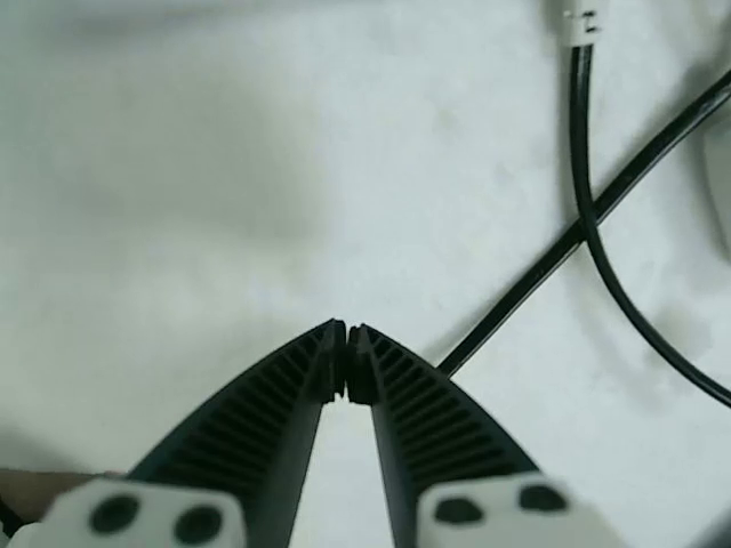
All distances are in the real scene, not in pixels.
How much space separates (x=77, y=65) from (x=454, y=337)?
0.126m

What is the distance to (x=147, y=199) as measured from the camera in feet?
0.464

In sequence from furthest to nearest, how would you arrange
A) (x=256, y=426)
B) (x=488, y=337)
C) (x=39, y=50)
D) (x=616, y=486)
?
(x=616, y=486)
(x=488, y=337)
(x=39, y=50)
(x=256, y=426)

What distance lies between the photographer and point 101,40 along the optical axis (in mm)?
126

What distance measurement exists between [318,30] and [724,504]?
0.714 feet

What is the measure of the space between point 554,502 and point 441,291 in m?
0.085

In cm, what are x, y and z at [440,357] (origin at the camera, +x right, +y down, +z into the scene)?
(2.6, 2.9, 16.3)

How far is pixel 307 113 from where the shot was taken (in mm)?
133

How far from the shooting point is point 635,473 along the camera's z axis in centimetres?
18.4

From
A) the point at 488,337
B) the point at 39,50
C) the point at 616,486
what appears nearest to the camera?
the point at 39,50

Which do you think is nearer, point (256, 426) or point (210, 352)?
point (256, 426)

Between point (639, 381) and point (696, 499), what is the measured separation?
0.209 ft

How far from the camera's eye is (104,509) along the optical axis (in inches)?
2.80

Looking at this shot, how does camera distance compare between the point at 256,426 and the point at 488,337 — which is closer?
the point at 256,426

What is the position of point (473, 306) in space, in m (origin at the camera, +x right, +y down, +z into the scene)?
(0.034, 0.012, 0.156)

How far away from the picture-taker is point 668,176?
14.1 centimetres

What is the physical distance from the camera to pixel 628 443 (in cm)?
17.9

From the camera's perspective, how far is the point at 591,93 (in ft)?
0.432

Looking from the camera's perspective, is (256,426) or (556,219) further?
(556,219)

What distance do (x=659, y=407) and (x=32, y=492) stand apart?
0.219m

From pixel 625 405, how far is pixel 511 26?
12.5 centimetres

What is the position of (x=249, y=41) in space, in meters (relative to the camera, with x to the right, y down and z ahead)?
(-0.026, -0.054, 0.126)

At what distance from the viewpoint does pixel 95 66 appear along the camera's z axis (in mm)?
128
